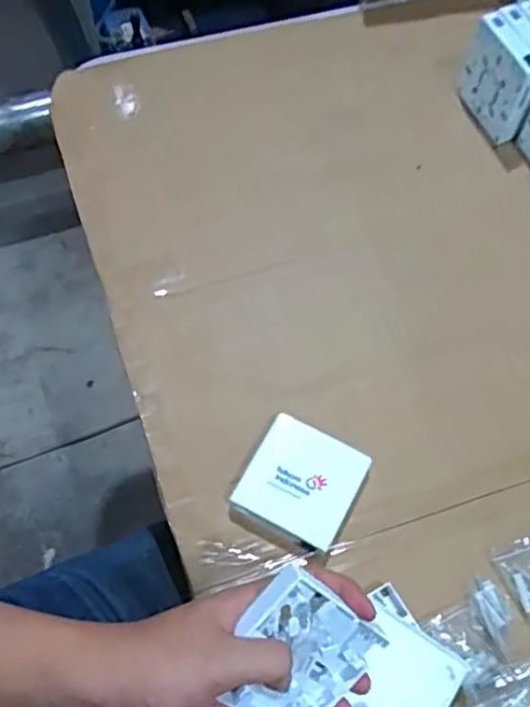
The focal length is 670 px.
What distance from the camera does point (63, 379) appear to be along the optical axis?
137.6 cm

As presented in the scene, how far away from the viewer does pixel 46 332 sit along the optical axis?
4.776ft

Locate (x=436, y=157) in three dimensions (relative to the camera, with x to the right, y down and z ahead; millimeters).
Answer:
(175, -198, 709)

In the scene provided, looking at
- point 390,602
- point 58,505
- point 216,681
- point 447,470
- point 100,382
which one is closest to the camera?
point 216,681

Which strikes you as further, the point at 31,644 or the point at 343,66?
the point at 343,66

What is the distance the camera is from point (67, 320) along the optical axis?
1464 mm

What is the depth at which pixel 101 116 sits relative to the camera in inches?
28.01

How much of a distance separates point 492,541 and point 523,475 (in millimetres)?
67

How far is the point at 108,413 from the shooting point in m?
1.338

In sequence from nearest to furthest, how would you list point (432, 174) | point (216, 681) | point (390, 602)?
point (216, 681) → point (390, 602) → point (432, 174)

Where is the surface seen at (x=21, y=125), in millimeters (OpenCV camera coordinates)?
(-482, -446, 1378)

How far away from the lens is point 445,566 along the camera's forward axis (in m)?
0.503

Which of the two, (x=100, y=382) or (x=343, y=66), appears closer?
(x=343, y=66)

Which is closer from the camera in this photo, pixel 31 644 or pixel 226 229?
pixel 31 644

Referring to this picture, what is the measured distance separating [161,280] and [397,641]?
0.372 m

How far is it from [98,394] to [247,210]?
2.574 ft

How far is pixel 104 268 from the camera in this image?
0.624 meters

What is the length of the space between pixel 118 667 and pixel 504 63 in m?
0.641

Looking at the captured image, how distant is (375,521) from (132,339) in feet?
0.864

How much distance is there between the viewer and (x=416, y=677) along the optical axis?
44.6 centimetres

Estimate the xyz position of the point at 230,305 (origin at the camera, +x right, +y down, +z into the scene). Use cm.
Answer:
(-3.2, -4.3, 63.1)

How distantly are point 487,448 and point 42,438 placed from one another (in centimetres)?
99.0

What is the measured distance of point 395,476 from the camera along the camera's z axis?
0.551 metres
